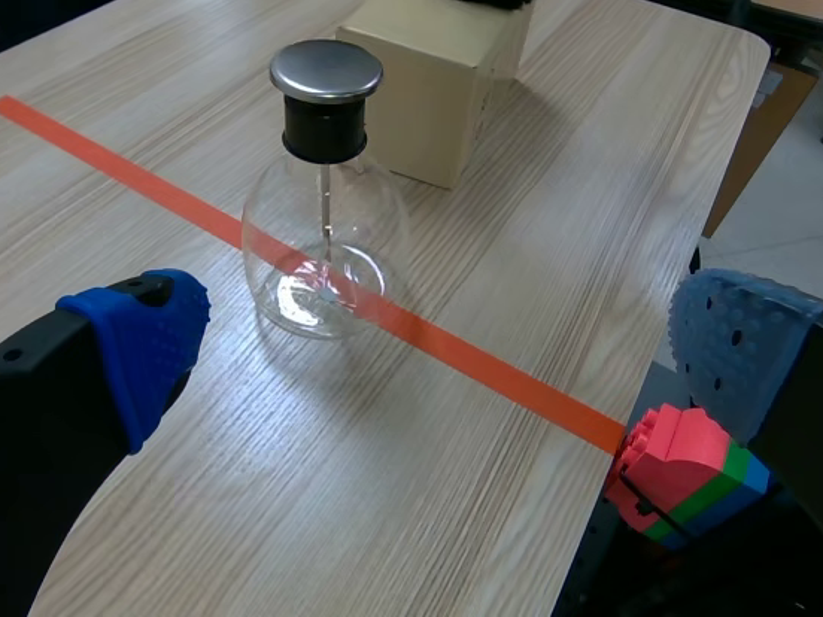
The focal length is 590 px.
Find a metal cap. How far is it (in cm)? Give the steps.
Position in the image: (321, 72)
Edges: (270, 71), (382, 71)
Size in the image = 382 − 270 = 112 px
True size ≈ 4.7 cm
Distance from the camera = focal length × true size / size in the image = 590 × 4.7 / 112 = 24.8 cm
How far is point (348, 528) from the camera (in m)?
0.278
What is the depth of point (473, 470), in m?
0.299
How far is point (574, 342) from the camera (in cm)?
35.2
